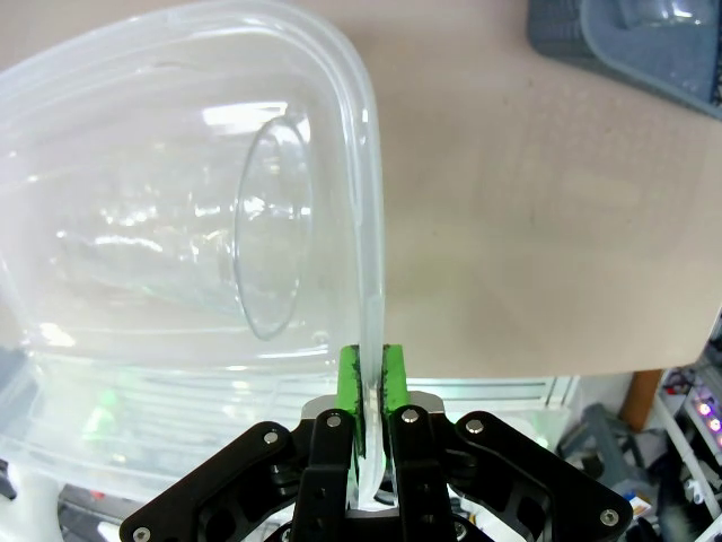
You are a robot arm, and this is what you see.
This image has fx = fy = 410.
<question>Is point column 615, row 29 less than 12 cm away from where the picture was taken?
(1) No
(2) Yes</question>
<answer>1</answer>
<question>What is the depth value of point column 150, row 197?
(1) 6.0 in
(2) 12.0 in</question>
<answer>2</answer>
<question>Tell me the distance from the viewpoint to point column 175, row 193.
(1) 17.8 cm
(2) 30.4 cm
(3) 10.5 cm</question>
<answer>2</answer>
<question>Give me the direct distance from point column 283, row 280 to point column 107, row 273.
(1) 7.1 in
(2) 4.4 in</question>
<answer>1</answer>
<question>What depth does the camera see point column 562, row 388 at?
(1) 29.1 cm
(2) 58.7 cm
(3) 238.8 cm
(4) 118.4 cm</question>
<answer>2</answer>
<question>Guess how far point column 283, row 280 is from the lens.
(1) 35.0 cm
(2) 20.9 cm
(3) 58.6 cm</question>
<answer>1</answer>
